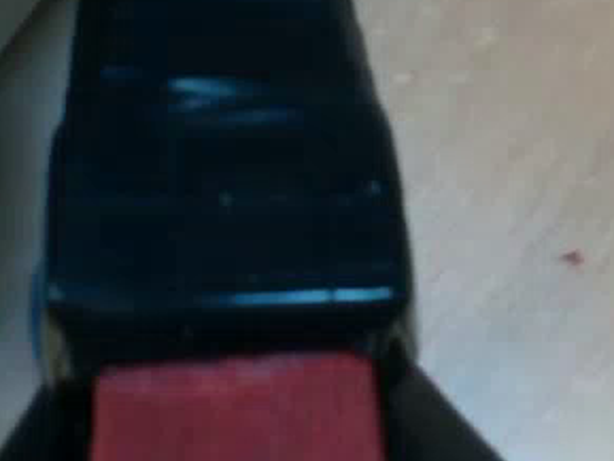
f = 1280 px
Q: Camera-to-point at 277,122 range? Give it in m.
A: Around 0.095m
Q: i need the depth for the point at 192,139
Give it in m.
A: Around 0.094m
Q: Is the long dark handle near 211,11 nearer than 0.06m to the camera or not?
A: Nope
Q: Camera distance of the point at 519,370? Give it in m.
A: Around 0.266m
